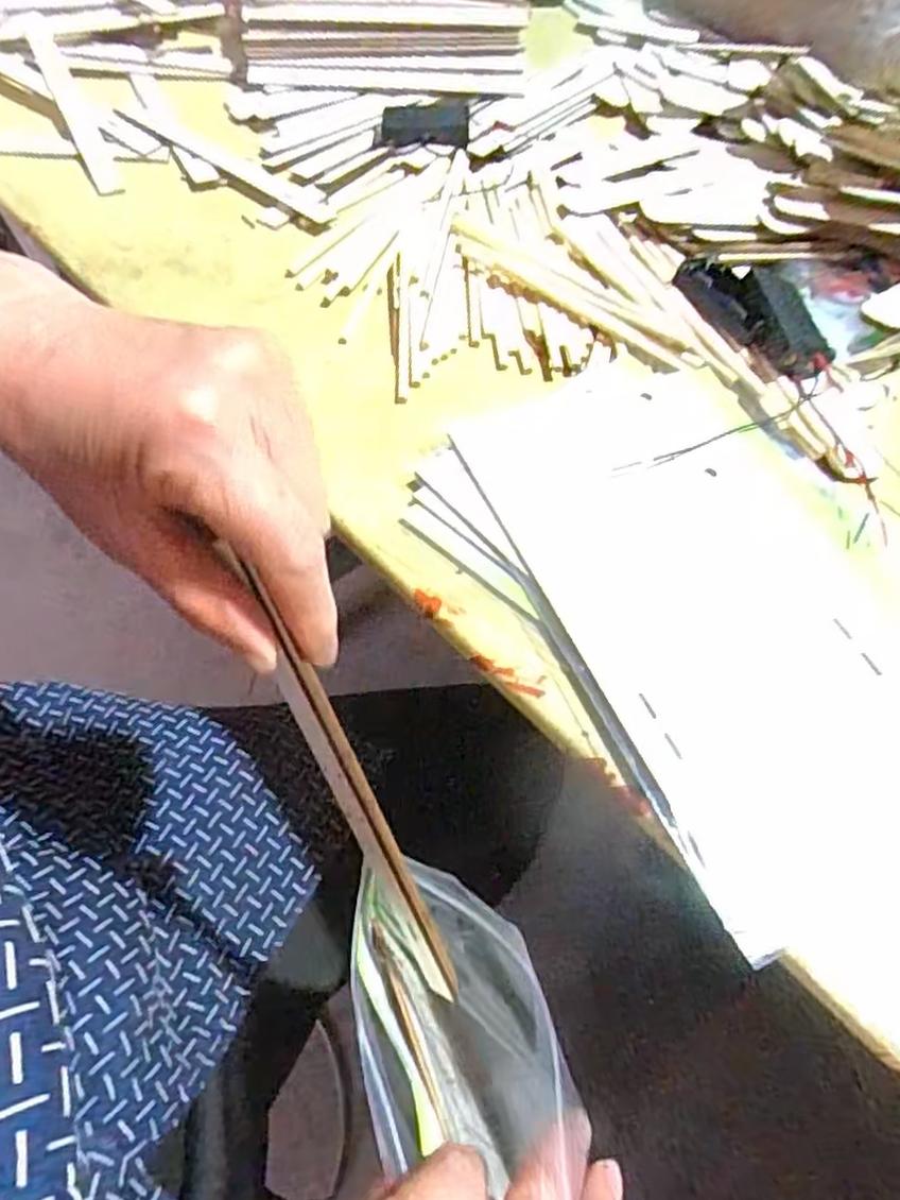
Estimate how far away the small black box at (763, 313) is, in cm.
38.5
